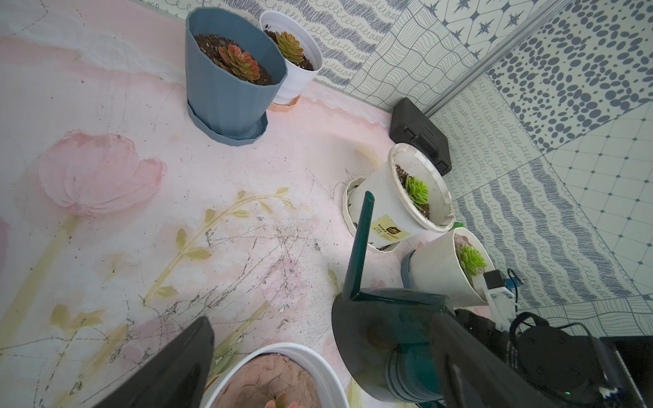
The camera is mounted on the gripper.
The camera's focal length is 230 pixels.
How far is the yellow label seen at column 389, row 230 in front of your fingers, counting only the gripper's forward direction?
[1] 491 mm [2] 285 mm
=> [2]
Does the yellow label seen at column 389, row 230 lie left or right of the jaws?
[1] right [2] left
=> [1]
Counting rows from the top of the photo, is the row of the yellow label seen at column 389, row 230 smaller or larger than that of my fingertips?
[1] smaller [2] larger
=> [1]
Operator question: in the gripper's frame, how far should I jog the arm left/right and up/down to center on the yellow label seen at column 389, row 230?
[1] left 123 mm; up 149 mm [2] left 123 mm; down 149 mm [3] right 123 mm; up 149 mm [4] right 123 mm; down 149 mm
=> [4]
